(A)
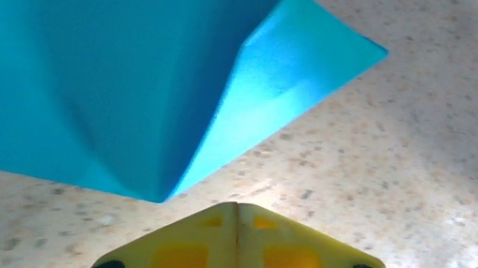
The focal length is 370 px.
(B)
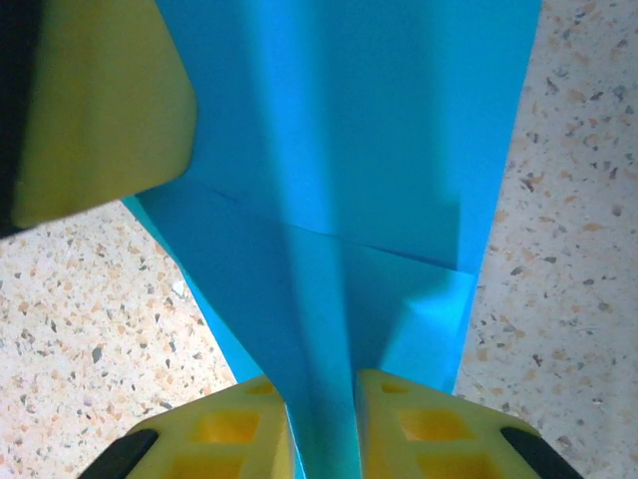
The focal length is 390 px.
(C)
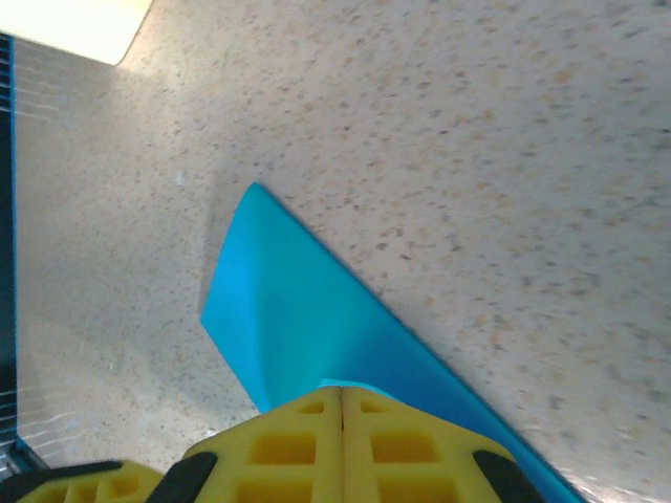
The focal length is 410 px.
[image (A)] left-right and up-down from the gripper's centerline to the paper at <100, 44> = left by 5cm and up by 3cm
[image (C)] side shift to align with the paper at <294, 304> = left by 2cm
